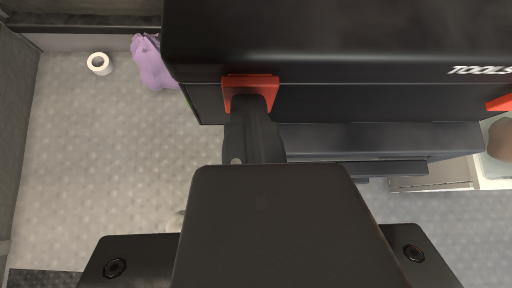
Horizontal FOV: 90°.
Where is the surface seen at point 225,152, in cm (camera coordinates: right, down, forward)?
(-1.3, 0.4, 10.8)

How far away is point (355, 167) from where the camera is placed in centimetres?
31.2

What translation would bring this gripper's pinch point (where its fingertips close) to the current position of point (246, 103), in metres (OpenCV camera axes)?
(0.000, 0.001, -0.017)

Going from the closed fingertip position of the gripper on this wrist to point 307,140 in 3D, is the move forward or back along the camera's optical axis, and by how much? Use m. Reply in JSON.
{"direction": "forward", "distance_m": 0.114}

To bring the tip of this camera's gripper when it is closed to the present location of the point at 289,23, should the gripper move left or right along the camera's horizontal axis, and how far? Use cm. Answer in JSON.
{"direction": "right", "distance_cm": 2.5}

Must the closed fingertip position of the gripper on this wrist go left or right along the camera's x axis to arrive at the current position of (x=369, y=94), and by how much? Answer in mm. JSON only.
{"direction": "right", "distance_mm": 97}

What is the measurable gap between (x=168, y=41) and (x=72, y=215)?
1.128 meters

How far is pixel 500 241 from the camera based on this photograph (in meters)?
1.074

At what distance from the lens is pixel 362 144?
0.283 metres

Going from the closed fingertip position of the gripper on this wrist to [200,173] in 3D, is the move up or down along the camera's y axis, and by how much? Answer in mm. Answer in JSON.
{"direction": "down", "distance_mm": 31}

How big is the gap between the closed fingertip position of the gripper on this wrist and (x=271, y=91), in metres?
0.018

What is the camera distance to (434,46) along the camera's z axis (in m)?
0.153

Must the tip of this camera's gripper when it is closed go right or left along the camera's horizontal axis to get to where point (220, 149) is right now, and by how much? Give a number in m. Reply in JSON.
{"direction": "left", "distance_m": 0.145}

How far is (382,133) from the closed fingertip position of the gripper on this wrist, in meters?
0.191

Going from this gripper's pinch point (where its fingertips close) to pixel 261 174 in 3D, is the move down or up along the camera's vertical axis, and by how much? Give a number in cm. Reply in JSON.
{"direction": "down", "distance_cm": 3.1}

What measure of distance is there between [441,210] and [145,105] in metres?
1.344

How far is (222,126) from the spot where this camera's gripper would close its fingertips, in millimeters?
954

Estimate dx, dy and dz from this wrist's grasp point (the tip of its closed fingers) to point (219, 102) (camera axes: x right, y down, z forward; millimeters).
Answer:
(-25, -10, 47)

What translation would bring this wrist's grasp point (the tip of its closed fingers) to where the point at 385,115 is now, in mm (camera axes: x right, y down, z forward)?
(138, -4, 95)

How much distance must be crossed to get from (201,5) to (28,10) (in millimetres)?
1204
